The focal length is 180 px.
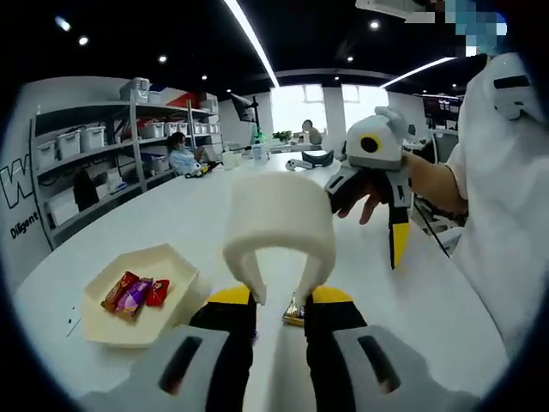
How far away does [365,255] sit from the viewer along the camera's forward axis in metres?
0.24

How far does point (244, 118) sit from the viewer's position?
184.6 centimetres

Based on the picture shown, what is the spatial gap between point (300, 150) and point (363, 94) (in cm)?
376.5

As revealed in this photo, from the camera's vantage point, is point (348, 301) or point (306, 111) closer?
point (348, 301)

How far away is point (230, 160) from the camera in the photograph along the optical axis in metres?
1.13

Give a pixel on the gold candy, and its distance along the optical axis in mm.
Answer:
(293,311), 167 mm

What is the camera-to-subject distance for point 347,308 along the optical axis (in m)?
0.07

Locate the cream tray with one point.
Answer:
(176, 278)

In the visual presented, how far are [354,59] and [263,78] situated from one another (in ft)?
8.39

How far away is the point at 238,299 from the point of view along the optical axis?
90mm

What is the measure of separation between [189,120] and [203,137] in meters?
1.00

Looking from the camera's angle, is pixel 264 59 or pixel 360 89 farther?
pixel 360 89

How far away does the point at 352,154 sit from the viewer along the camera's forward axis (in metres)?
0.21

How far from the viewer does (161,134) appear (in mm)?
2259

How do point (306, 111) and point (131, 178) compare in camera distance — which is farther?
point (306, 111)

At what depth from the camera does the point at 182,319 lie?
6.01 inches

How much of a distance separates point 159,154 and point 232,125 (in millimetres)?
2786

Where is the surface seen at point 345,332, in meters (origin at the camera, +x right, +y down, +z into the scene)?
(0.025, 0.048, 0.053)

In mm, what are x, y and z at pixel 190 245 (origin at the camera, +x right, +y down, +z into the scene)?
(-170, 77, 316)
